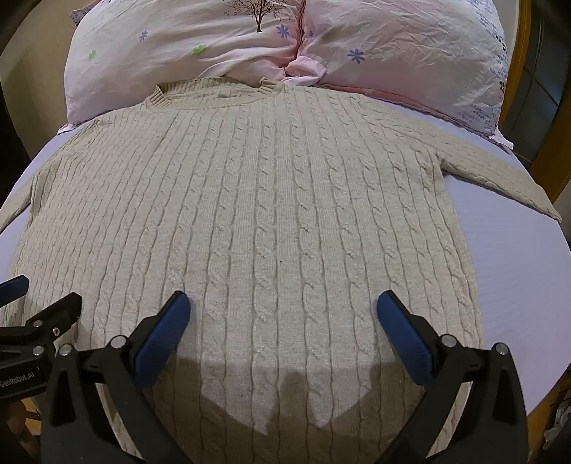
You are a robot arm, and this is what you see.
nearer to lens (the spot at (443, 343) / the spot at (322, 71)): spot at (443, 343)
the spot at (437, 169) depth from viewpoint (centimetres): 17.5
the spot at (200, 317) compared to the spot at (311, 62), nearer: spot at (200, 317)
